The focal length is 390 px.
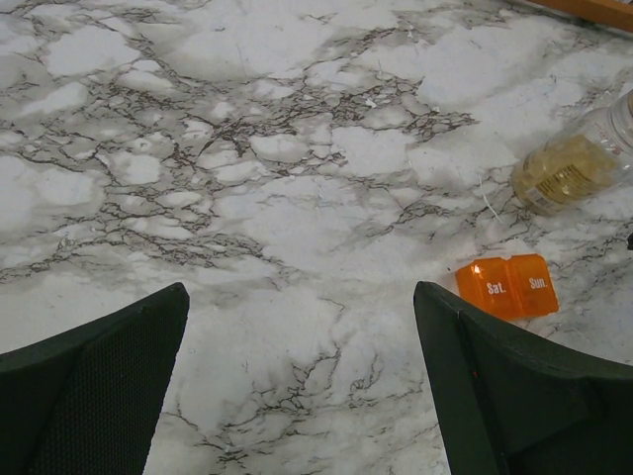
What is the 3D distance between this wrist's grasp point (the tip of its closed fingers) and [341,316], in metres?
0.097

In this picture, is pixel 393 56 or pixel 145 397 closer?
pixel 145 397

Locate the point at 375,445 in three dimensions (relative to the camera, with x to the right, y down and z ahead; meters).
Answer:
(0.032, 0.116, 0.220)

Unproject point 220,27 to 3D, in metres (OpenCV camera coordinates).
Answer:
(-0.076, -0.163, 0.290)

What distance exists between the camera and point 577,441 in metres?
0.061

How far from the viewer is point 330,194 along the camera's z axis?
0.264 meters

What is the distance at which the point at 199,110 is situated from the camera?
265 mm

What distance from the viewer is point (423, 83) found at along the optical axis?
313 millimetres

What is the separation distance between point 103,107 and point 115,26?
6.9cm

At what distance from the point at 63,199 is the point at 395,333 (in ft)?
0.710

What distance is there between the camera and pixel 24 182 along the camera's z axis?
0.227 metres

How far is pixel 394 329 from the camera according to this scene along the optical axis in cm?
24.4

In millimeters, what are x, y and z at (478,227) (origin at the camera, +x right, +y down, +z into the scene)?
(114, -11, 280)

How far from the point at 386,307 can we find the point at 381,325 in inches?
0.47

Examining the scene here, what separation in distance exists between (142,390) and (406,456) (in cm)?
17.1

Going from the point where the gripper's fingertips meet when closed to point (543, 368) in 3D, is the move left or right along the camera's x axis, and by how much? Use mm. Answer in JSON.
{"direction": "right", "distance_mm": 47}

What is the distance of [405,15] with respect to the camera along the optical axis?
1.094 ft

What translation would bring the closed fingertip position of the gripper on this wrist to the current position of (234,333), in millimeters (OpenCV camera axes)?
(-42, 34, 75)

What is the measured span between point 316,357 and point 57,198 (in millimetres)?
180

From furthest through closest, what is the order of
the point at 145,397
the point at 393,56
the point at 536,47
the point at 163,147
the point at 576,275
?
the point at 536,47 → the point at 393,56 → the point at 576,275 → the point at 163,147 → the point at 145,397

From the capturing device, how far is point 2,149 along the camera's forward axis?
0.756ft

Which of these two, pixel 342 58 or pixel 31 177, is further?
pixel 342 58

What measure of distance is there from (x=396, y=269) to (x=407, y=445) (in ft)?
0.346

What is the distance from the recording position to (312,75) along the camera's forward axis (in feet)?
0.960

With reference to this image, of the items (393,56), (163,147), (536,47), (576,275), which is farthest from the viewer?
(536,47)

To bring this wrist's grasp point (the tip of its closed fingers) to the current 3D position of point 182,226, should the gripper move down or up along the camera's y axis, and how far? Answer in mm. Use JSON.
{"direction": "up", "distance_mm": 29}

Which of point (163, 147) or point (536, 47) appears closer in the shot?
point (163, 147)
